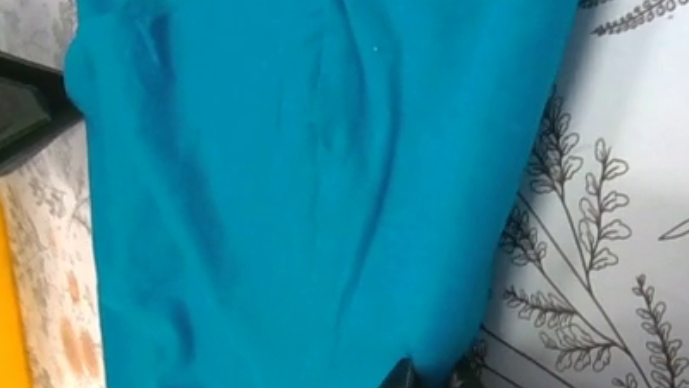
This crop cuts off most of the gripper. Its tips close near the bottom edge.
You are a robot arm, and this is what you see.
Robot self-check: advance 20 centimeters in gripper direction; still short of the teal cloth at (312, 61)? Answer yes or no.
No.
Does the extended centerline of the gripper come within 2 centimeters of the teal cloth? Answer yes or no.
No.
